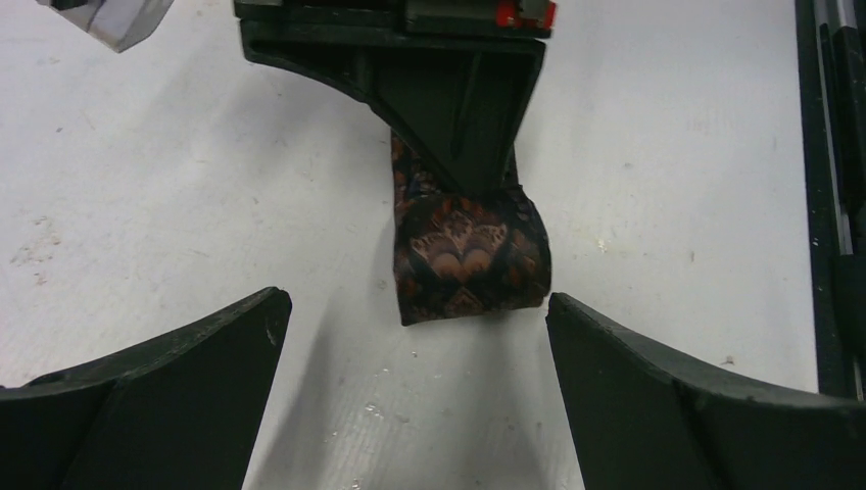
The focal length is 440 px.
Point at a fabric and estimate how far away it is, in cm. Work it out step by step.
Location: (470, 242)
Opposite edges: (396, 230), (536, 210)
Apparent size = sqrt((536 - 396)^2 + (230 - 210)^2) = 141 px
Real size ≈ 5.6 cm
Distance from the camera = focal length * real size / apparent size = 440 * 5.6 / 141 = 17.5 cm
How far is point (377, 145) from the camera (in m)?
0.24
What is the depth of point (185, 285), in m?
0.20
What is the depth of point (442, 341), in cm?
19.1
